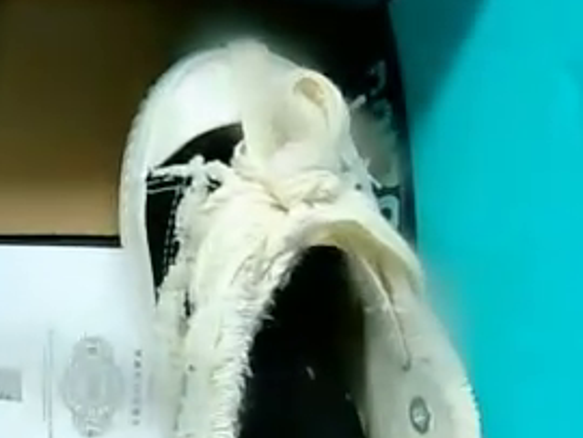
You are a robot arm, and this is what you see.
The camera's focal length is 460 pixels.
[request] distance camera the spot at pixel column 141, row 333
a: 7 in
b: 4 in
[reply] a
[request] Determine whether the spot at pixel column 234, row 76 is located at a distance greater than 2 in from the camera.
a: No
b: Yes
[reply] b
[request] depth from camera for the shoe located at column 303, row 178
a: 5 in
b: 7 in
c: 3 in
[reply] a
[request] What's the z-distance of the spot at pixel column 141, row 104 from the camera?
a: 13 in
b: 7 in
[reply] b
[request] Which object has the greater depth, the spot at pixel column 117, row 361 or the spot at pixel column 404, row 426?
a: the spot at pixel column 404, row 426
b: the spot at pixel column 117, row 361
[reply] b
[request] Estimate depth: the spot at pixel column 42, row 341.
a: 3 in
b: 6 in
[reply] b
